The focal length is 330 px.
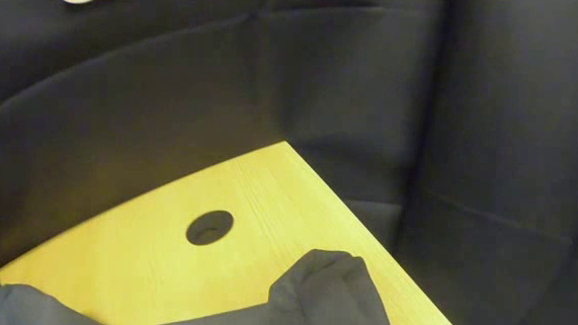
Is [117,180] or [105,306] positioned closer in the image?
[105,306]

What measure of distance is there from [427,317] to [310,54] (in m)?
0.360

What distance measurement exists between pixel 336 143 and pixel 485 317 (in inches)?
14.99

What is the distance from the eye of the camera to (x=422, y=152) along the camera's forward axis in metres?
0.437

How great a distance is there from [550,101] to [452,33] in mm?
153

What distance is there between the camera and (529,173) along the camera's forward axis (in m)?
0.300

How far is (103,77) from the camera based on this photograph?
12.05 inches

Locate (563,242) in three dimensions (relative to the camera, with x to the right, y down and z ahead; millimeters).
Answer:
(325, 84, 275)

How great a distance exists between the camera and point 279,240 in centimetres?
28.2

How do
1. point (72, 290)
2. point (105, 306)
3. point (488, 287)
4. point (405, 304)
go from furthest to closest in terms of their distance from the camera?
point (488, 287), point (72, 290), point (105, 306), point (405, 304)

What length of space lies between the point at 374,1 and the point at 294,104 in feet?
0.644

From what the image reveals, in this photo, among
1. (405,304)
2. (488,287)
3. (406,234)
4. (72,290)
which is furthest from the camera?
(406,234)

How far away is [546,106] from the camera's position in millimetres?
268

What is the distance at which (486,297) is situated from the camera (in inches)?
14.55

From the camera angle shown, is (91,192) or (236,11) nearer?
(236,11)

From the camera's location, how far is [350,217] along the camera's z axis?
0.290 meters

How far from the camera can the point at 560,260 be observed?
27.9cm

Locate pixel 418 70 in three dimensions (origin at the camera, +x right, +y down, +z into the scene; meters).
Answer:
(0.171, -0.157, 0.418)

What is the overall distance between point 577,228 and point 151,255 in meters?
0.479

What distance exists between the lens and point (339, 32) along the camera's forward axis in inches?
15.33

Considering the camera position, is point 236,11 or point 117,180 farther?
point 117,180

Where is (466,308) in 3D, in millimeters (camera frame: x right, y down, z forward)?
(274, 244, 398)

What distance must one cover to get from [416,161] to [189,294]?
368 mm
